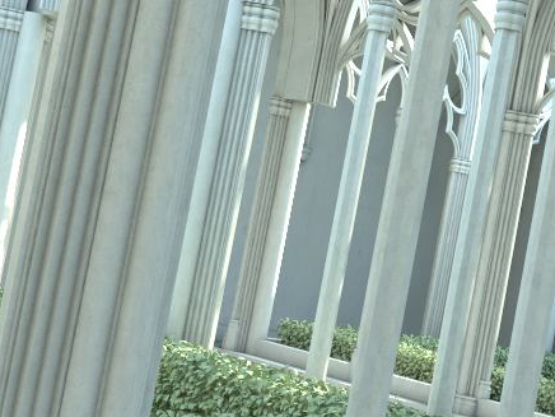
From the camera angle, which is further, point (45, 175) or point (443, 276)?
point (443, 276)

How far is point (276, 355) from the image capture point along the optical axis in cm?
1591

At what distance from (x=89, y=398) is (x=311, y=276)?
19721mm

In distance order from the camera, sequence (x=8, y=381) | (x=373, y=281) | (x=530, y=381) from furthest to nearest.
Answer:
(x=530, y=381) → (x=373, y=281) → (x=8, y=381)

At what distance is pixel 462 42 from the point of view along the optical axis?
1938 cm

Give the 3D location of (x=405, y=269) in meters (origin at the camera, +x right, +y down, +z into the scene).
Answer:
(0.59, 0.28, 5.18)

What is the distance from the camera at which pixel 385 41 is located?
9417 mm

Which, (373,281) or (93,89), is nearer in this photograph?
(93,89)

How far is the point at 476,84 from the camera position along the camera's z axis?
1967 centimetres

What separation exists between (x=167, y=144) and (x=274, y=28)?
6769 millimetres

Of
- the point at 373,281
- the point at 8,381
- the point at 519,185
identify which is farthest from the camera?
the point at 519,185

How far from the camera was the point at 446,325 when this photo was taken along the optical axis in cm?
845

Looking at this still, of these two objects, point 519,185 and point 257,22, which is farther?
point 519,185

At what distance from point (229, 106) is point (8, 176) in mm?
3803

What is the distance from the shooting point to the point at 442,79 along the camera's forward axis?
523 centimetres

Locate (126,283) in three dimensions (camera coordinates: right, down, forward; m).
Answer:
(-0.51, 0.26, 3.85)

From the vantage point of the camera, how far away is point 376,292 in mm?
5173

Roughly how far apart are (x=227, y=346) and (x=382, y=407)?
11175 millimetres

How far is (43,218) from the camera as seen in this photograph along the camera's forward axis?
3821 mm

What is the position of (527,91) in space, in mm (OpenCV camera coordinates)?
(3051, -1428, 13734)

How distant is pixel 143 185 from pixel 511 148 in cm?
1040

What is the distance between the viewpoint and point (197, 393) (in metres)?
8.91

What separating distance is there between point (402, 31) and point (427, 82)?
10.3 metres
